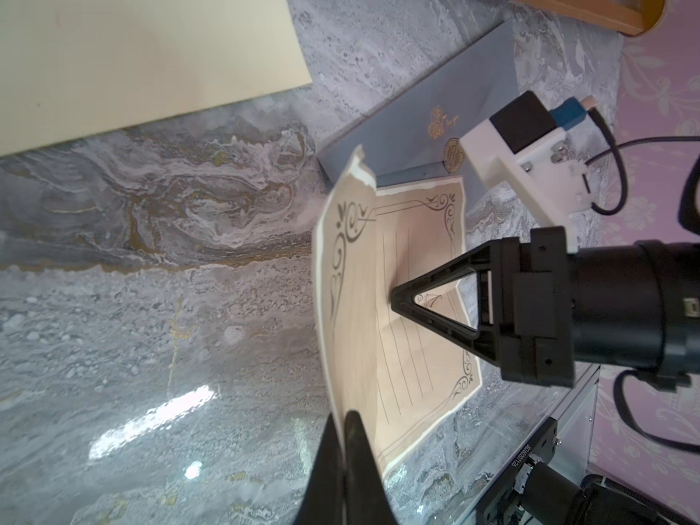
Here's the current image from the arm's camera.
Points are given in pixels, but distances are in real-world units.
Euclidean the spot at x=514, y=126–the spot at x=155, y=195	8 inches
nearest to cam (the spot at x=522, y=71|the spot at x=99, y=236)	the spot at x=99, y=236
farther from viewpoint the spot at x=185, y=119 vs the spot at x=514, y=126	the spot at x=514, y=126
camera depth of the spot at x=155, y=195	5 inches
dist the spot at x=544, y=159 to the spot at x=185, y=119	8 inches
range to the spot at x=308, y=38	6 inches
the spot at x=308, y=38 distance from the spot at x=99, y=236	5 inches
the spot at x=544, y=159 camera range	7 inches
